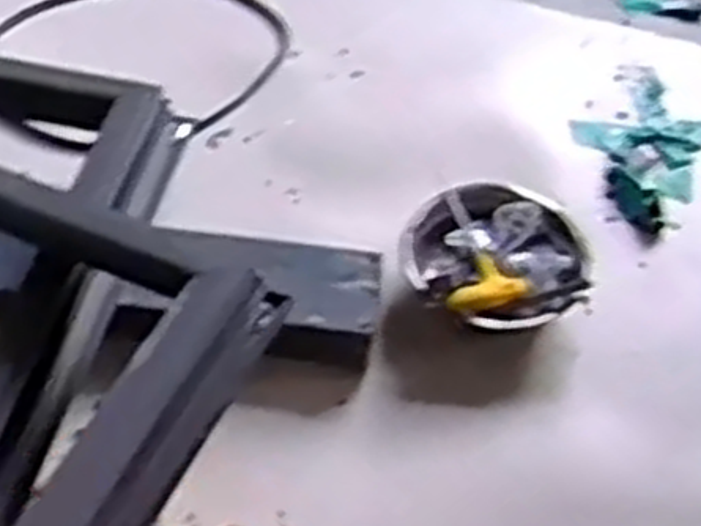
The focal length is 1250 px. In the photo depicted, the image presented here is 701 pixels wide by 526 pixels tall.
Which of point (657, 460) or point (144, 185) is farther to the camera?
point (144, 185)

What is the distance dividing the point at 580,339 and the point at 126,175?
502mm

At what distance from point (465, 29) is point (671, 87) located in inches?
10.33

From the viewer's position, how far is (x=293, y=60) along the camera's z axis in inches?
59.54

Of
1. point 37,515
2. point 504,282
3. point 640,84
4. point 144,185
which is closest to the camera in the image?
point 37,515

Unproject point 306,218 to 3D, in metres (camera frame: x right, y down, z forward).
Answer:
(-0.049, -0.050, 1.390)

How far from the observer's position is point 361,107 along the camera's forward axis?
1.458 metres

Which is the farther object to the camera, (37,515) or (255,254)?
(255,254)

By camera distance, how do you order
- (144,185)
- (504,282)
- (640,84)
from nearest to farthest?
(504,282) < (144,185) < (640,84)

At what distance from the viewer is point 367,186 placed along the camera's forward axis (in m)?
1.388

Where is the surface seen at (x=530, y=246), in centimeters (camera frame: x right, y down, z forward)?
(18.6, -1.7, 129.4)

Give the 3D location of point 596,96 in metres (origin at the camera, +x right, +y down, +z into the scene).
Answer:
(0.290, -0.196, 1.477)

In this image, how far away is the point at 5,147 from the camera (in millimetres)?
1379

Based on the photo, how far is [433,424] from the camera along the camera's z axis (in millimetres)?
1177

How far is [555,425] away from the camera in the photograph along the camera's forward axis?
1.167 m

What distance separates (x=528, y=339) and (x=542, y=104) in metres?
0.357

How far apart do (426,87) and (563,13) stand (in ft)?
0.763

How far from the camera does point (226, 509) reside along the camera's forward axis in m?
1.098

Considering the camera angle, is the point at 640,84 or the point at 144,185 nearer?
the point at 144,185

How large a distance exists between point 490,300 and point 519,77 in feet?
1.210

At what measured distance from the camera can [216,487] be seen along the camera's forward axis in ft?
3.645

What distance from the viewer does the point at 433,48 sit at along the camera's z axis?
151.8 cm

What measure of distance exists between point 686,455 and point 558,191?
0.366m
